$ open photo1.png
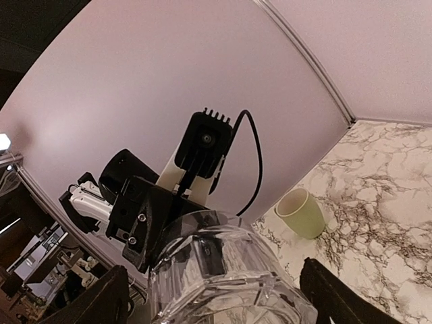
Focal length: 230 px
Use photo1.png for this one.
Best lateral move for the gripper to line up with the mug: right.
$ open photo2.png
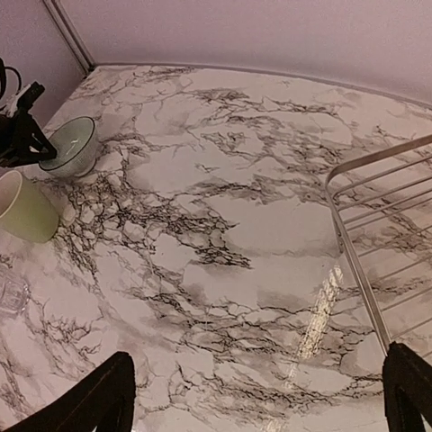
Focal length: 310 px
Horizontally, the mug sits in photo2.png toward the left.
